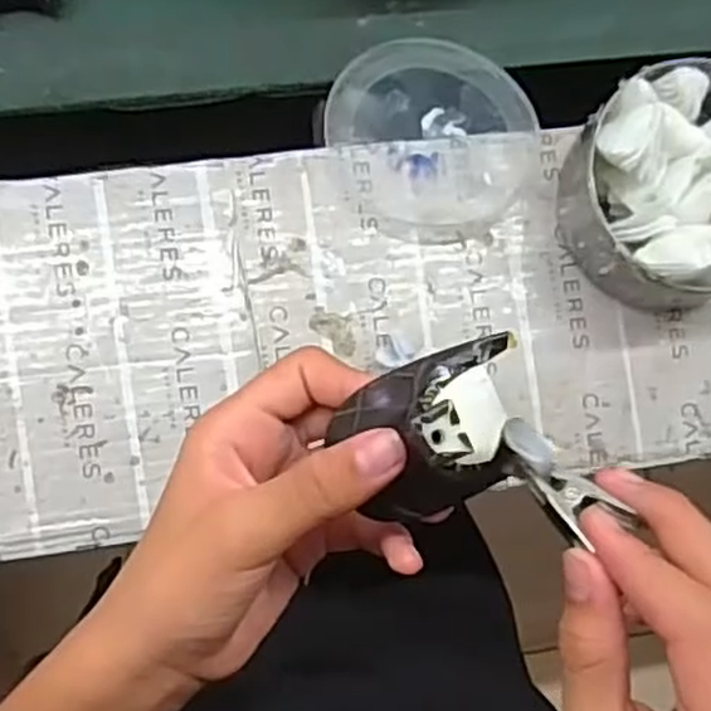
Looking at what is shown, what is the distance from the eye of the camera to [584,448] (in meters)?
0.491

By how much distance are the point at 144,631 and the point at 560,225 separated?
32.8cm

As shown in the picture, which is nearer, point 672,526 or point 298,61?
point 672,526

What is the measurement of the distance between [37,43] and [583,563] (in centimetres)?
42.0

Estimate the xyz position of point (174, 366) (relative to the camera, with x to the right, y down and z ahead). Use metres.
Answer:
(-0.096, 0.007, 0.464)

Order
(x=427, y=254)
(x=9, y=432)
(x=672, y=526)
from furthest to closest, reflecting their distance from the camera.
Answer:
1. (x=427, y=254)
2. (x=9, y=432)
3. (x=672, y=526)

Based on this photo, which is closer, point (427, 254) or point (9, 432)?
point (9, 432)

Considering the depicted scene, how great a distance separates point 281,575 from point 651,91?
309 millimetres

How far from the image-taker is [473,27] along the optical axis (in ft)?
1.765

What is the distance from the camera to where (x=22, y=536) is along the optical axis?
0.442 metres

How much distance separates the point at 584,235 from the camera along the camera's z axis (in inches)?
18.78

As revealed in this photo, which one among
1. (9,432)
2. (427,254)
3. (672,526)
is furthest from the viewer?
(427,254)

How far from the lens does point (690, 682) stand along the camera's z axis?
9.19 inches

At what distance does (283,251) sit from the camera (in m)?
0.484

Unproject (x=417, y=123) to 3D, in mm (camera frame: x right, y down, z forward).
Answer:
(34, -127, 511)

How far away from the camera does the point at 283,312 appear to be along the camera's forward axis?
478 millimetres

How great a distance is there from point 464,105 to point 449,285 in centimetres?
10.6

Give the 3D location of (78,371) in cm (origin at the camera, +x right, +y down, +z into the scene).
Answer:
(-14.5, 1.0, 45.7)

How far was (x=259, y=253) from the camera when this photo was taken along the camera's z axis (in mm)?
482

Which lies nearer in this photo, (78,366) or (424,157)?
(78,366)

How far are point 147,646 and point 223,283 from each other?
0.757 ft

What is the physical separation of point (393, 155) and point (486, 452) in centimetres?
25.4

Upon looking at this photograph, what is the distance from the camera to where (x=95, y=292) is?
0.466m
